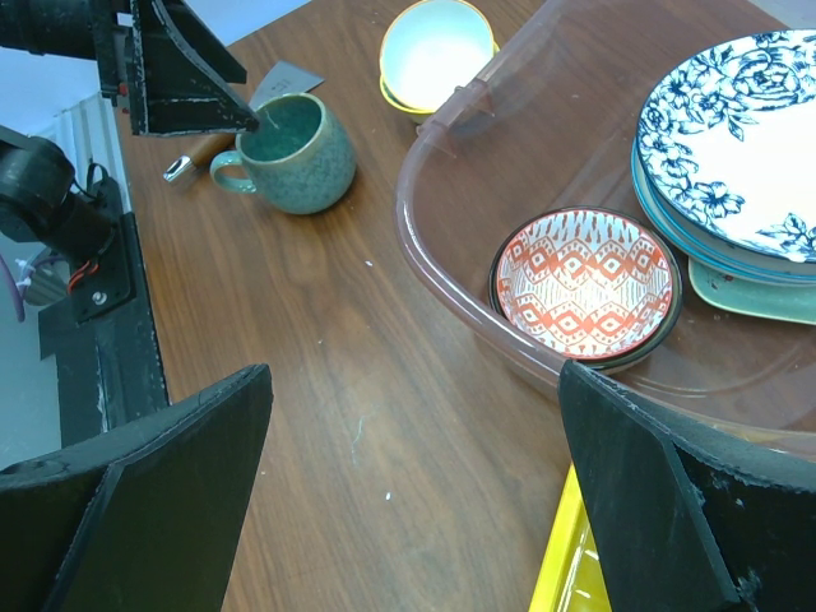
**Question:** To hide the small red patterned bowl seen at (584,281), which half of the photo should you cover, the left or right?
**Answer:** Right.

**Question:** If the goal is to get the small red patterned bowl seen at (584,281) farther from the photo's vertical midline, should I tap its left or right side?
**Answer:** Left.

